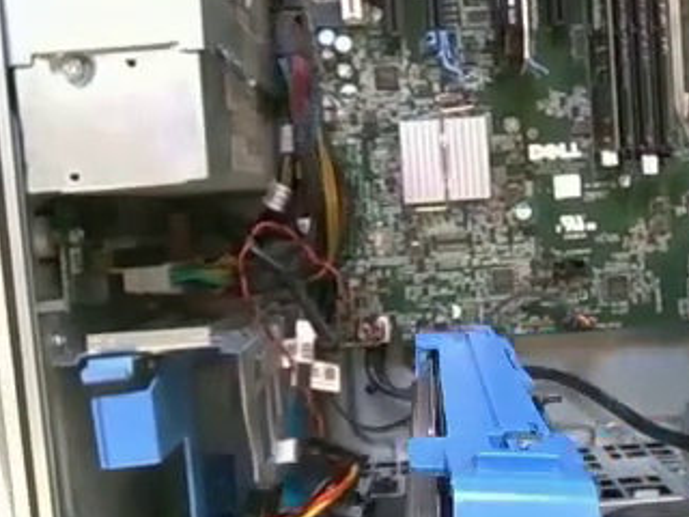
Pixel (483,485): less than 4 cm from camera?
No

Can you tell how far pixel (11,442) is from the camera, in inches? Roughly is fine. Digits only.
12

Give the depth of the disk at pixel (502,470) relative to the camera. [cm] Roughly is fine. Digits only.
11

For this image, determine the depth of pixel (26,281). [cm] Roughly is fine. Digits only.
30

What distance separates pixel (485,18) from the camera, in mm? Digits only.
427

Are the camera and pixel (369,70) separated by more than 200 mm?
Yes

